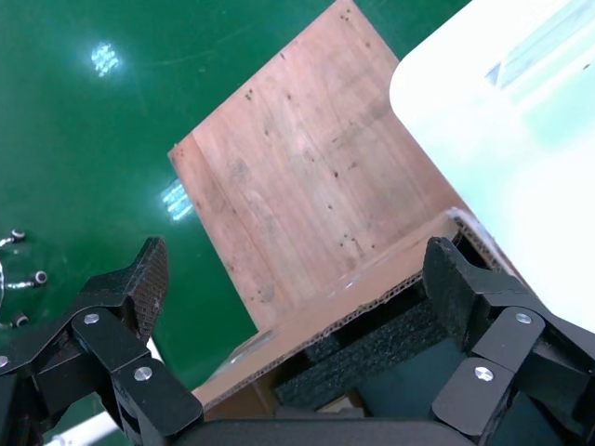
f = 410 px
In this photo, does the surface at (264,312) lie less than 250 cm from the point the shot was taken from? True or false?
true

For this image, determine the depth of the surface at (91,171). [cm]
116.1 cm

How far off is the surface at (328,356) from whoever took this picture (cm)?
40.4 cm

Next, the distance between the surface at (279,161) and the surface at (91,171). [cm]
60.6 cm

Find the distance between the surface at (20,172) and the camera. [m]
1.233 m

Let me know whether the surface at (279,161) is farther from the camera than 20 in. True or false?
true

